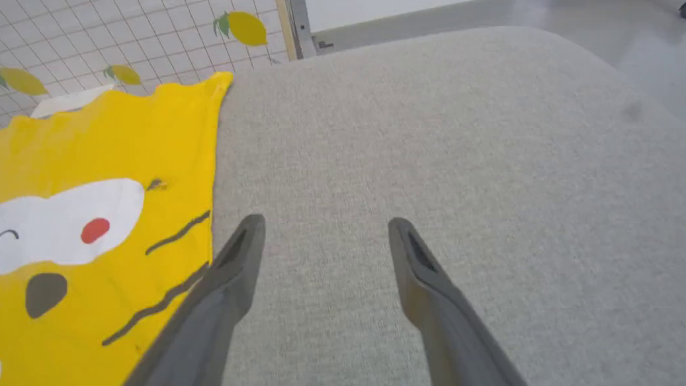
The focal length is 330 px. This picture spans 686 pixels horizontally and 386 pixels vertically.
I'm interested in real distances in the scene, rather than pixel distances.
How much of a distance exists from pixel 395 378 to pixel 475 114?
0.211 m

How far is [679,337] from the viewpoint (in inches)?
6.30

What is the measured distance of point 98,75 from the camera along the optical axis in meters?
0.772

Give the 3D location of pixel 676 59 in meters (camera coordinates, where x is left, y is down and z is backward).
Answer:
(-0.861, -0.344, -0.867)

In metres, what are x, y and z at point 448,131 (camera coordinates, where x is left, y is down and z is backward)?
(-0.082, -0.048, -0.262)

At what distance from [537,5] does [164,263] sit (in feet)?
4.348

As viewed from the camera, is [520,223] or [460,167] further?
[460,167]

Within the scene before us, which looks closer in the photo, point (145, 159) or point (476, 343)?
point (476, 343)

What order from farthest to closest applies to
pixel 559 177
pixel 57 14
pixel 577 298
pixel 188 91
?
pixel 57 14 > pixel 188 91 > pixel 559 177 > pixel 577 298

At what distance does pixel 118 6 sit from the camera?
26.47 inches

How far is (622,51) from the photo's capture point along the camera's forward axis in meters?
0.926

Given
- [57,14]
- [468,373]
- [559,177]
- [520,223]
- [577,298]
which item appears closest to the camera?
[468,373]

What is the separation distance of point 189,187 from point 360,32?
0.956 meters

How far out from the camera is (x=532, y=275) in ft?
0.603

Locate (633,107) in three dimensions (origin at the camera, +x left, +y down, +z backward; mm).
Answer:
(-239, -70, -280)

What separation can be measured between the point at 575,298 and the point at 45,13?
1.015m

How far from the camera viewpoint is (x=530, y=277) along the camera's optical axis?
18.3 cm

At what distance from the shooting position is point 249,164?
248 mm

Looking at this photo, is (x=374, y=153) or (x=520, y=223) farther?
(x=374, y=153)

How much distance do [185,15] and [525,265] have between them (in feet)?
2.738

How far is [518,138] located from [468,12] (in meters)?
0.996

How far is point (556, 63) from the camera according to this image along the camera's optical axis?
1.077ft

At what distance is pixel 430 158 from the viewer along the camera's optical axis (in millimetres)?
242
